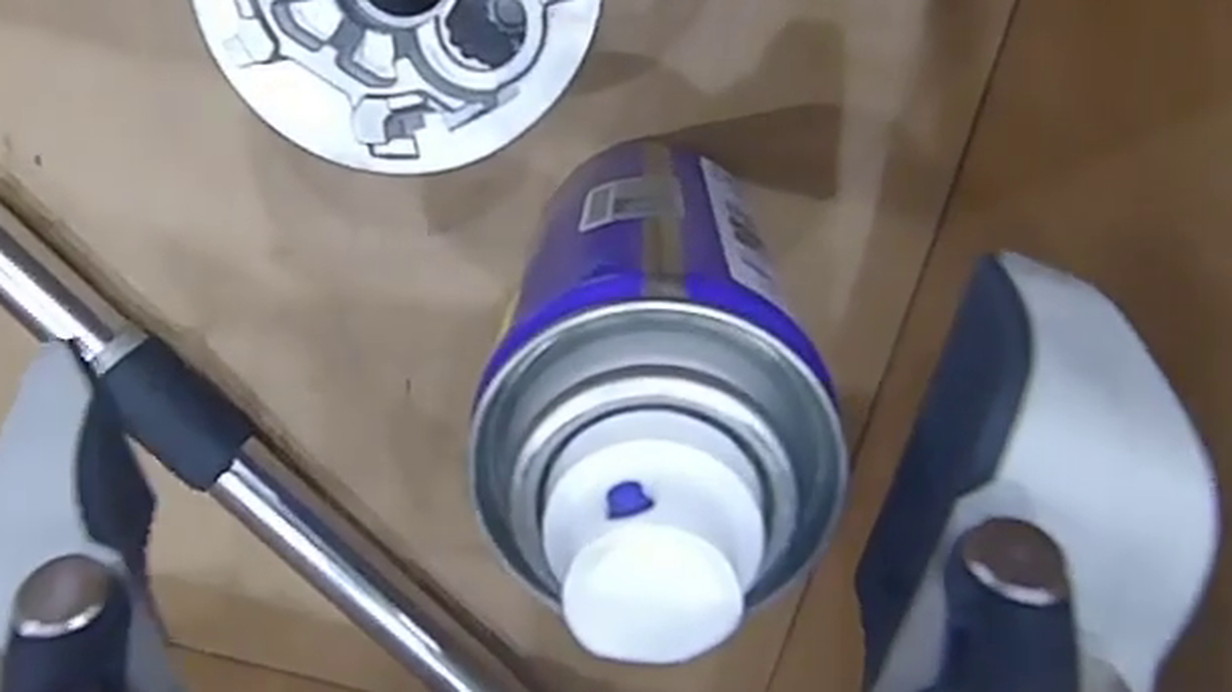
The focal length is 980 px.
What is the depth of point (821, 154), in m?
0.192
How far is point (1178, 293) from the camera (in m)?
0.120
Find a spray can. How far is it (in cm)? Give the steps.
Location: (656, 410)
Opposite edges: (472, 488), (804, 330)
Apparent span = √((804 − 472)² + (488 − 330)²) = 368 px
Actual span ≈ 4.3 cm
Distance = focal length × actual span / apparent span = 980 × 4.3 / 368 = 11.5 cm
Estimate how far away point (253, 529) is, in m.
0.216
